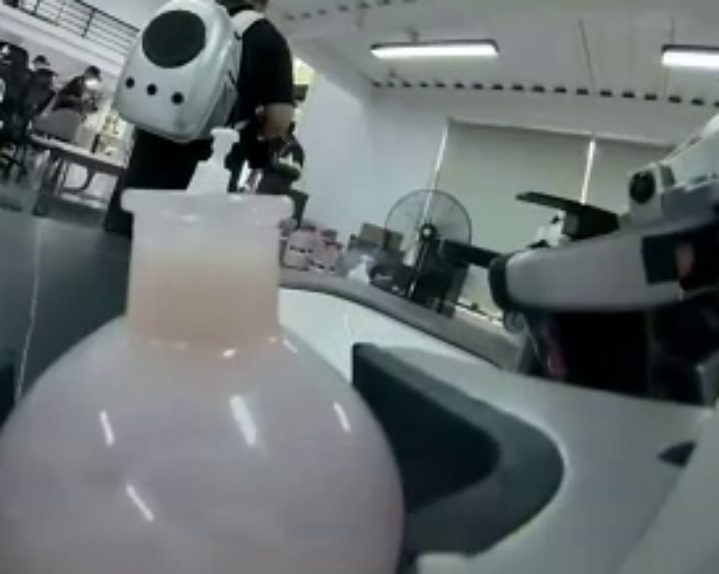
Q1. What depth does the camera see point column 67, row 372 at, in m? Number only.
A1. 0.07

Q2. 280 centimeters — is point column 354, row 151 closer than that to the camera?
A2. No

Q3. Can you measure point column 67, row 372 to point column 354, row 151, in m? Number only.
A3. 5.67

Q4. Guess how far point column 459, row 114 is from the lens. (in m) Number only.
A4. 4.86

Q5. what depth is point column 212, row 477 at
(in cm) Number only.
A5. 7

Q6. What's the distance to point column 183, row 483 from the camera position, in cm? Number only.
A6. 7

